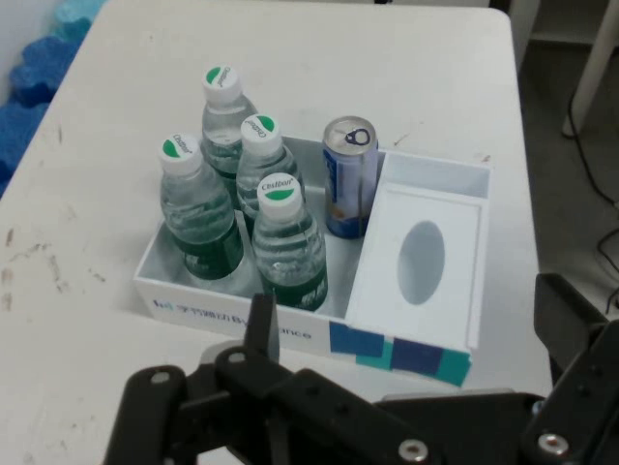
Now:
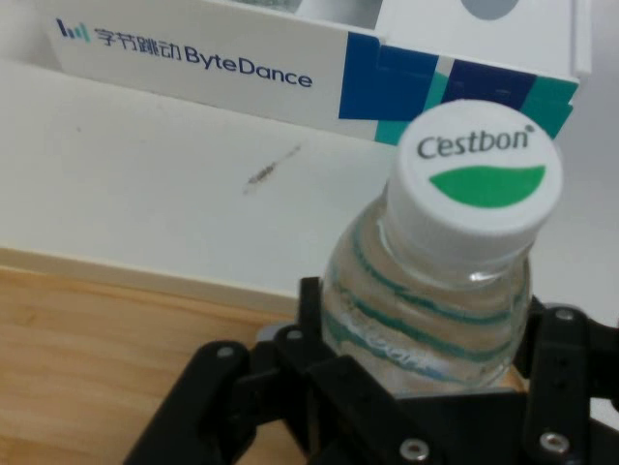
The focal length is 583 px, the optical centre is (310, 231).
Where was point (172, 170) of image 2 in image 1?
hidden
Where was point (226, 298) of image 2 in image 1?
out of view
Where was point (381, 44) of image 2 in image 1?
[348, 327]
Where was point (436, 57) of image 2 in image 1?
[383, 335]
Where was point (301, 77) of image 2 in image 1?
[304, 334]
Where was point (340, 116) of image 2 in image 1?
[332, 351]
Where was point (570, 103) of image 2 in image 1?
[469, 359]
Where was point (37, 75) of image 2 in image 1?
[138, 321]
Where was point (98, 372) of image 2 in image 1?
out of view
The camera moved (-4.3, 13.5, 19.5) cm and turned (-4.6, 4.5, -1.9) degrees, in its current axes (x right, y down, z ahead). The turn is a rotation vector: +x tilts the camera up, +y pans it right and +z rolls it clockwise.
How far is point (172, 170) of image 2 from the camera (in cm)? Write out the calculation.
Match in image 1: hidden, so can't triangulate
Depth ~ 34.2 cm
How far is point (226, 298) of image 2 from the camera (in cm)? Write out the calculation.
Match in image 1: out of view, so can't triangulate
Depth ~ 30.1 cm
